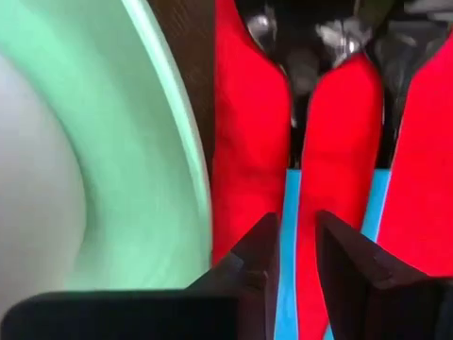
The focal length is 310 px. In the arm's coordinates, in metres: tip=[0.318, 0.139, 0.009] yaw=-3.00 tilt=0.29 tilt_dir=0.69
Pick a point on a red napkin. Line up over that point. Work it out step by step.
Red napkin: pixel (336, 179)
Spot straight below the gripper: (296, 216)
Offset right in the picture ≈ 0.012 m
Offset up in the picture ≈ 0.015 m
Picture right, in the arm's axes = (cos(yaw), sin(yaw)) = (cos(-3.00), sin(-3.00)) = (-0.990, -0.141)
Picture up, in the arm's axes = (-sin(yaw), cos(yaw)) = (0.141, -0.990)
Move = offset right × picture right + offset up × picture up = 0.012 × (-0.990, -0.141) + 0.015 × (0.141, -0.990) = (-0.010, -0.017) m
Target = tip + move = (0.318, 0.139) + (-0.010, -0.017) = (0.308, 0.122) m
Distance to move = √((-0.010)² + (-0.017)²) = 0.01972 m
Lined up before the move (within 0.02 m)? 0.01972 < 0.02, so yes
